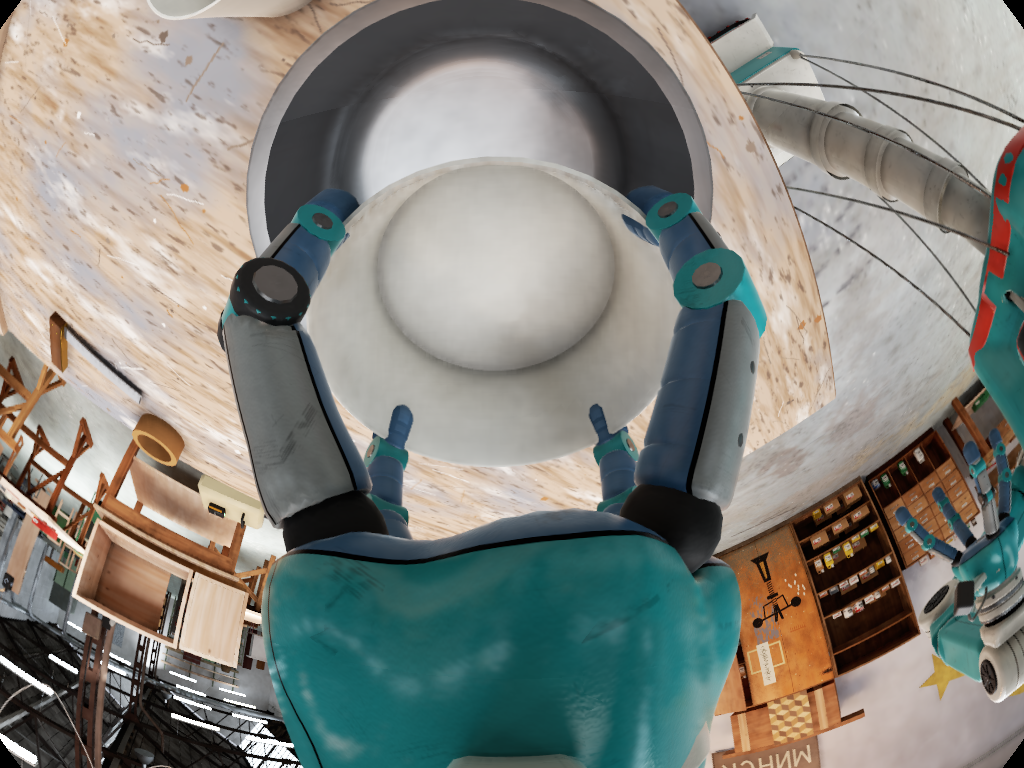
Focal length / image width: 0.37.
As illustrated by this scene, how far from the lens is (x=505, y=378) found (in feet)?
0.590

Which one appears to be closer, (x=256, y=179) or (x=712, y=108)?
(x=256, y=179)

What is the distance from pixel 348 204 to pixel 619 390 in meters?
0.116

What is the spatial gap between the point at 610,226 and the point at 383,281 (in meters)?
0.092

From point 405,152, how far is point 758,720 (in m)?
5.385

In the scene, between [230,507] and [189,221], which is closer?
[189,221]

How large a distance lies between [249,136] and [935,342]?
12.131 ft

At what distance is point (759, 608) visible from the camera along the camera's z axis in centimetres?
317.6

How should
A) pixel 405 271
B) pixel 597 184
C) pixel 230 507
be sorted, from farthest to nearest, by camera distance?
pixel 230 507 → pixel 405 271 → pixel 597 184

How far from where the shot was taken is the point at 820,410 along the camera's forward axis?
6.382ft

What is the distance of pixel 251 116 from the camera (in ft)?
0.608

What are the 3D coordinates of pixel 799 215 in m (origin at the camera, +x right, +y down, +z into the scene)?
(1.109, -0.650, 1.048)

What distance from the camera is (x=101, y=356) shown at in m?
0.319

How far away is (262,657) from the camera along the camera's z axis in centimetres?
714.5

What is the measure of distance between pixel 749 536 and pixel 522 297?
4928 mm

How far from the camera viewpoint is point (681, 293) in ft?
0.202

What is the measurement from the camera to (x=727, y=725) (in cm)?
283.1

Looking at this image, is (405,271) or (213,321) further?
(213,321)

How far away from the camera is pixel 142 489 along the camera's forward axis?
1925 millimetres

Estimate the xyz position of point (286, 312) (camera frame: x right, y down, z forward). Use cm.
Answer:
(-3.7, -1.2, 5.3)

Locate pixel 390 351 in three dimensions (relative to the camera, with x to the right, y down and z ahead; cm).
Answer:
(-5.2, -1.4, 15.4)

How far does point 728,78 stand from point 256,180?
1.050 ft

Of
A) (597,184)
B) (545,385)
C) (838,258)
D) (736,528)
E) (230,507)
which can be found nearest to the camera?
(597,184)
